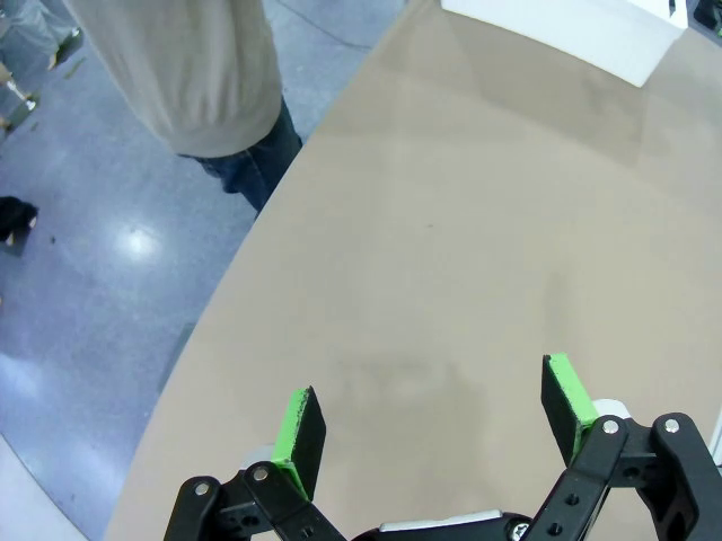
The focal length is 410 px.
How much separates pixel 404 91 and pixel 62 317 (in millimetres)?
1783

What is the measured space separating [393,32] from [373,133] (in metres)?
0.191

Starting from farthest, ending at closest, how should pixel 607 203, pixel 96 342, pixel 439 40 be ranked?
pixel 96 342, pixel 439 40, pixel 607 203

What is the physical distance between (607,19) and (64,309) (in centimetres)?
205.7

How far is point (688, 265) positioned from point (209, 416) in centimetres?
58.2

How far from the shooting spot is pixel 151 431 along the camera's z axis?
1.320 ft

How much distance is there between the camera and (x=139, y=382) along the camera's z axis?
1.367m

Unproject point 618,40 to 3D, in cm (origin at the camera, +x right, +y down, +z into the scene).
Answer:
(33.8, -31.3, 40.0)

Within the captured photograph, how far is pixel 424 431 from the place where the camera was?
37.6cm

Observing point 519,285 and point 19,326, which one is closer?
point 519,285

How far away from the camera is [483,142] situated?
452 mm

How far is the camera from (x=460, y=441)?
369 mm

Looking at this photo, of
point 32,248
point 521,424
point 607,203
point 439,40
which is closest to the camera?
point 521,424

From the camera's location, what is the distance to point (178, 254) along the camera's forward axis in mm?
1484

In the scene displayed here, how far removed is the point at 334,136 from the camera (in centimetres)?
47.5

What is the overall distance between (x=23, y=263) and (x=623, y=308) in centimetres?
240.5

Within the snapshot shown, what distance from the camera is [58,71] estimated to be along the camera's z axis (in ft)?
6.641

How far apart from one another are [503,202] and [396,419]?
0.258m

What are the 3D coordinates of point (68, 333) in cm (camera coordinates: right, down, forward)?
(-130.1, 24.8, 146.9)

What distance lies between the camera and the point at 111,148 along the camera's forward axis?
169.9 cm

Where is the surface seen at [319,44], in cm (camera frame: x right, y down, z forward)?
(-19.2, -103.3, 161.4)

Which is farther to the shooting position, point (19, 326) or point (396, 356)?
point (19, 326)

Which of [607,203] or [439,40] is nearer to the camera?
[607,203]
